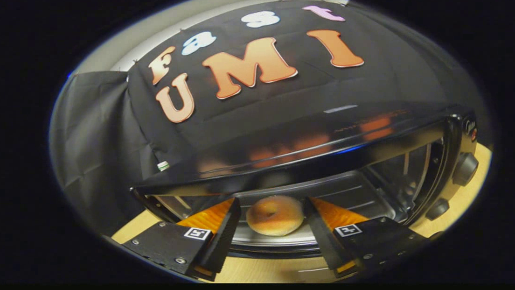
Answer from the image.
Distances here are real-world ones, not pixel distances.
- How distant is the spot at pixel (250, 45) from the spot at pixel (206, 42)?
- 25.9 centimeters
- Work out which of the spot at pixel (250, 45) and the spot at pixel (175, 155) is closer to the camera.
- the spot at pixel (250, 45)
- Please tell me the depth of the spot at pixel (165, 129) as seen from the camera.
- 80.6 centimeters
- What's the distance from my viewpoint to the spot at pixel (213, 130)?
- 72.4 centimeters
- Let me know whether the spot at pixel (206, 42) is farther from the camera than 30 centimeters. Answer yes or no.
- yes
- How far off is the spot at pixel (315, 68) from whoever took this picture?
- 51.3 centimeters
